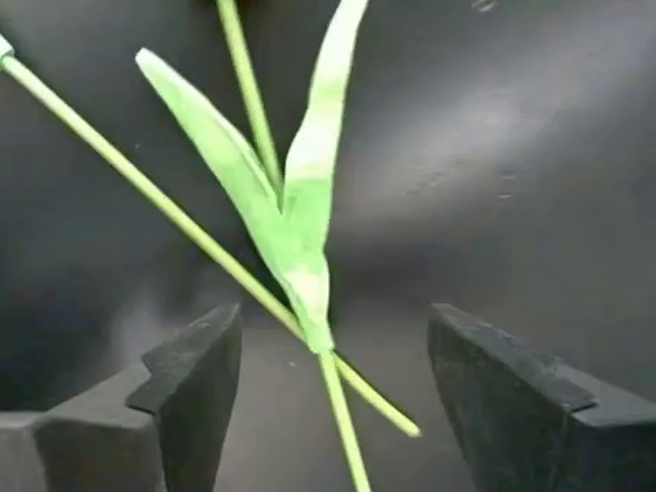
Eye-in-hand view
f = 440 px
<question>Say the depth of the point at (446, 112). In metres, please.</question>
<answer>0.149 m</answer>
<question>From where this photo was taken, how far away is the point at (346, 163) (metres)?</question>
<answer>0.146 m</answer>
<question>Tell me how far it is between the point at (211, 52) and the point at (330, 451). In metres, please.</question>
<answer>0.139 m</answer>
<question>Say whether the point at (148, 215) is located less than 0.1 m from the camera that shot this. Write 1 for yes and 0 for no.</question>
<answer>0</answer>
